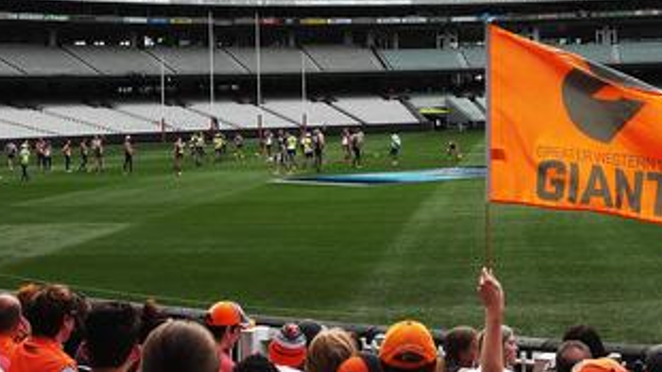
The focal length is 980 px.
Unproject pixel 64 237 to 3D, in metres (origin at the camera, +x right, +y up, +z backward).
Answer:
(-6.40, -1.25, -24.63)

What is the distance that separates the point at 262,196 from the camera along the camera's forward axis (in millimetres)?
33174

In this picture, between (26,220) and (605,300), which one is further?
(26,220)

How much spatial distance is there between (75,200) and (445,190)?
40.3ft

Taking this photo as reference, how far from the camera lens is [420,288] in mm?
16466

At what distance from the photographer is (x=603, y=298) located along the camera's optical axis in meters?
15.0

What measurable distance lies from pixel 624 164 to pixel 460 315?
7947 millimetres

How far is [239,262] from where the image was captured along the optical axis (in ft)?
64.9

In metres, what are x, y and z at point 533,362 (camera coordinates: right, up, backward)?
(2.03, -1.78, -9.72)

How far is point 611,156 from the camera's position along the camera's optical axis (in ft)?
21.9

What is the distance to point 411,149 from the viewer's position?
5830cm

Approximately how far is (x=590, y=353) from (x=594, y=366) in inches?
150

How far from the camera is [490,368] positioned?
4.80 metres

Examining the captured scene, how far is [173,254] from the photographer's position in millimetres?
21197

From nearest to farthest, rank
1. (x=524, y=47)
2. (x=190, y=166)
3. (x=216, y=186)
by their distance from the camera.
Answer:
(x=524, y=47)
(x=216, y=186)
(x=190, y=166)

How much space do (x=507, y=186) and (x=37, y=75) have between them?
7874cm

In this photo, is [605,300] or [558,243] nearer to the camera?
[605,300]

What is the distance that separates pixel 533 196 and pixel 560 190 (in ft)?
0.66

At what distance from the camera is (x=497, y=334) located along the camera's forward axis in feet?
16.1

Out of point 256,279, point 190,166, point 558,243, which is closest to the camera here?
point 256,279

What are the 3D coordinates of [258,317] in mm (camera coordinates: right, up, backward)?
(-960, -1775, -13361)

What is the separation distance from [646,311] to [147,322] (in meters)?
7.97

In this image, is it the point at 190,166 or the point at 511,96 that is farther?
the point at 190,166
